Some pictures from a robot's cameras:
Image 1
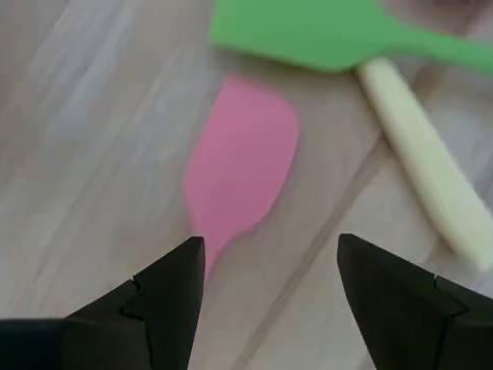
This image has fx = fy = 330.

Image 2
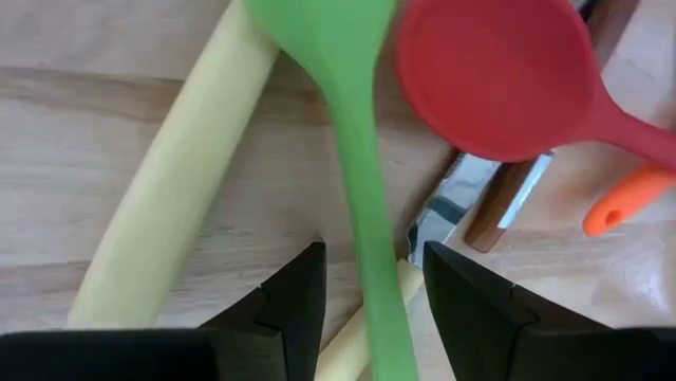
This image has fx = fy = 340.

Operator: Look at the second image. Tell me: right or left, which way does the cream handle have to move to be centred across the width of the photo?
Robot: Right
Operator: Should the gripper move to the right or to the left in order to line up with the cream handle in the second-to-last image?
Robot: Right
